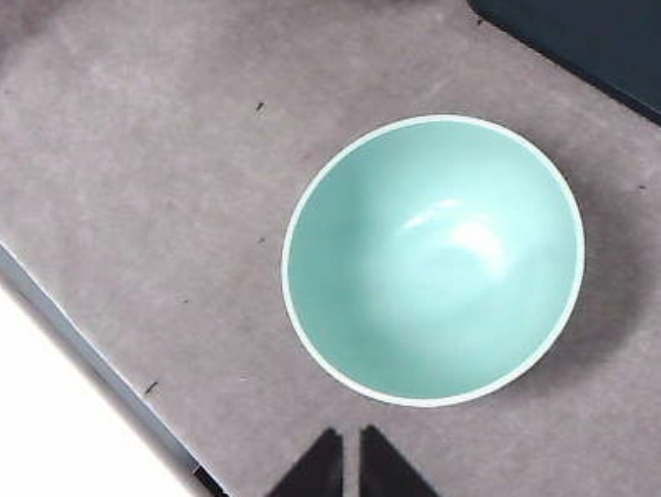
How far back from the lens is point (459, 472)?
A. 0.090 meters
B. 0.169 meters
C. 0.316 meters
C
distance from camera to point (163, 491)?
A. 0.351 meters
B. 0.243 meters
A
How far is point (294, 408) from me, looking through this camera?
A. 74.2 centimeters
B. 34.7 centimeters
B
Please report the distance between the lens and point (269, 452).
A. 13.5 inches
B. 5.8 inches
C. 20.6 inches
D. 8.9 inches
A
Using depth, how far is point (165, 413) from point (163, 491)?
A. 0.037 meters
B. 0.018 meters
A
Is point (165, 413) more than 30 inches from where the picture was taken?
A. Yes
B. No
B
